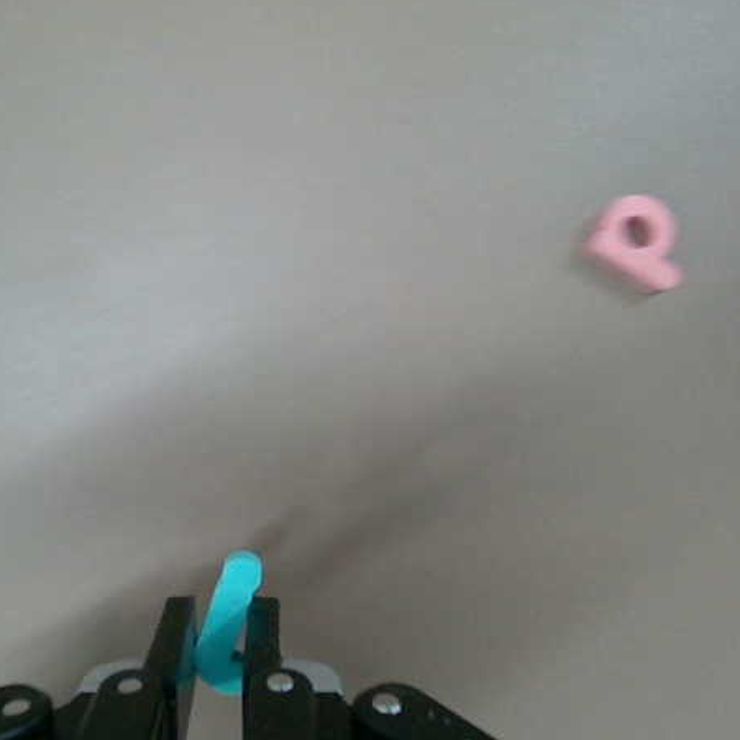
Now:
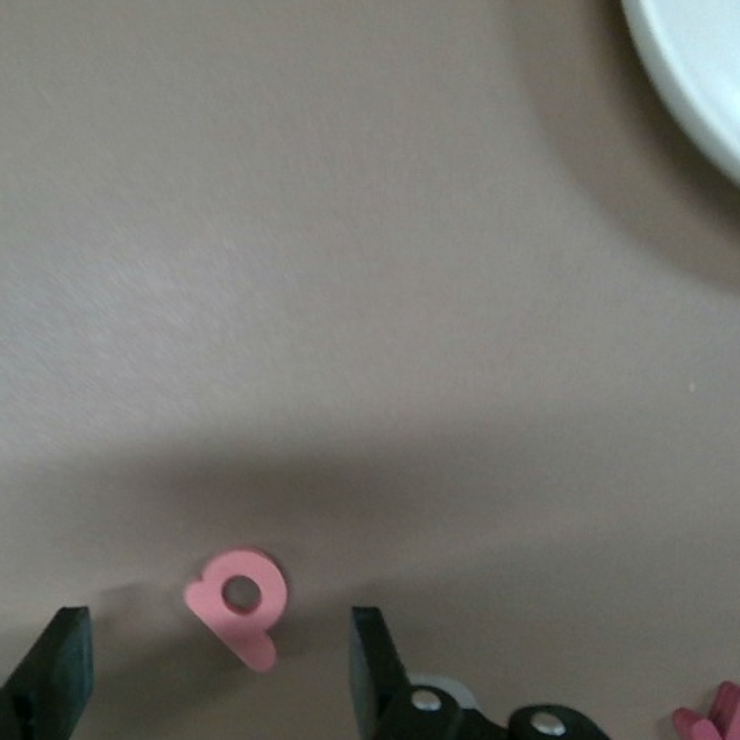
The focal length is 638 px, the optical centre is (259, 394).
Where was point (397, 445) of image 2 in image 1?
[712, 85]
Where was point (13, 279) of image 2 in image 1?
[376, 33]
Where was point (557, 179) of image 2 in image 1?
out of view
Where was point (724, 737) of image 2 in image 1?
out of view
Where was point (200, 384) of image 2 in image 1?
[547, 79]
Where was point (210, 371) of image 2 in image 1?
[551, 66]
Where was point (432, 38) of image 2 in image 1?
out of view
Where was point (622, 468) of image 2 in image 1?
out of view
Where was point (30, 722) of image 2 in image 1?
on the gripper
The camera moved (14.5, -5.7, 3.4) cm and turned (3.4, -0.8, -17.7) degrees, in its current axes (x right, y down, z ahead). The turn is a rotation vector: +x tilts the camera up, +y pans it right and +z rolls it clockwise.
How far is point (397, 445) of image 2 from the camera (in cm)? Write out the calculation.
In image 1: (712, 85)
Lens distortion: small
Without the rotation = (712, 85) rotated by (-3.4, 0.8, 17.7) degrees = (783, 277)
Shift in x = 783 − 397 = 386 px
Pixels from centre = 783 − 259 = 524 px
Depth = (focal length × move right − pixels from centre × move ahead) ÷ shift = (638 × 14.5 − 524 × 3.4) ÷ 386 = (9251 − 1781.6) ÷ 386 = 7469.4 ÷ 386 = 19.4 cm
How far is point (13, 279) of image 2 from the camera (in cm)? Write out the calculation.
In image 1: (376, 33)
Lens distortion: small
Without the rotation = (376, 33) rotated by (-3.4, 0.8, 17.7) degrees = (478, 132)
Shift in x = 478 − 13 = 465 px
Pixels from centre = 478 − 259 = 219 px
Depth = (focal length × move right − pixels from centre × move ahead) ÷ shift = (638 × 14.5 − 219 × 3.4) ÷ 465 = (9251 − 744.6) ÷ 465 = 8506.4 ÷ 465 = 18.3 cm
